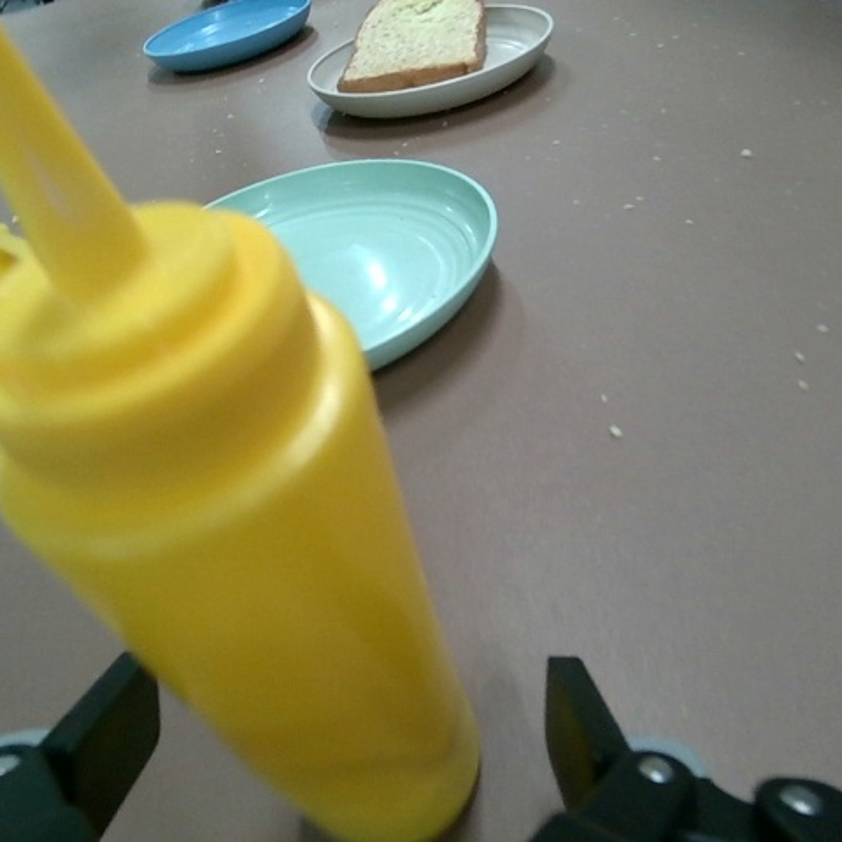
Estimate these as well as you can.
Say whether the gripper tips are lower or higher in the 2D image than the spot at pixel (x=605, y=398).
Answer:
In the 2D image, the gripper tips appear lower than the spot at pixel (x=605, y=398).
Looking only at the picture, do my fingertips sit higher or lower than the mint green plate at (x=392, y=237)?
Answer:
The fingertips are lower in the picture.
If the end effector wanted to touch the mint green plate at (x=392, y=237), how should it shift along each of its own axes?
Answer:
Move 7 mm right, 136 mm up and 220 mm forward.
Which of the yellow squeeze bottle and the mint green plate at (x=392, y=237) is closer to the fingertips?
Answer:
The nearer one: the yellow squeeze bottle.
